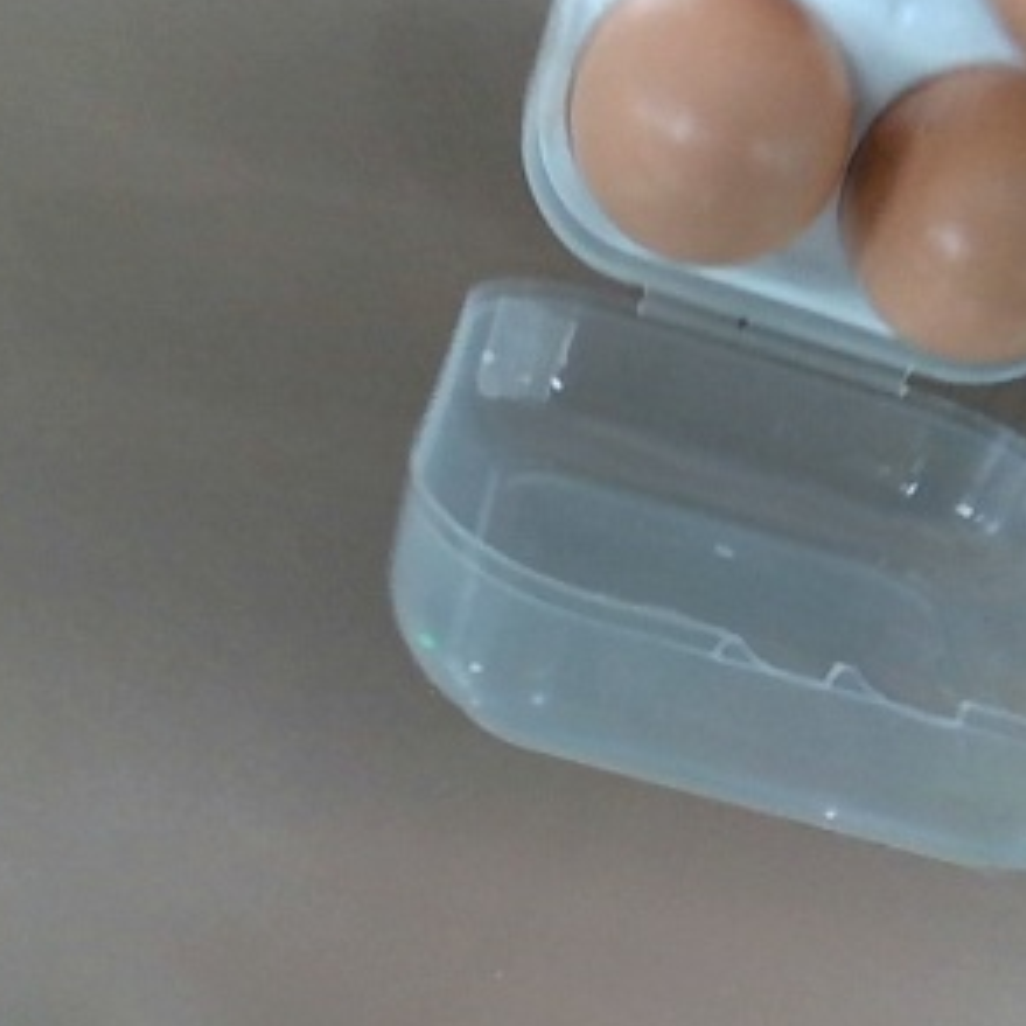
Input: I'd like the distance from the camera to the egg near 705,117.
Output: Around 19.8 centimeters.
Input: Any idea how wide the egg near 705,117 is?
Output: 4.4 centimeters wide.
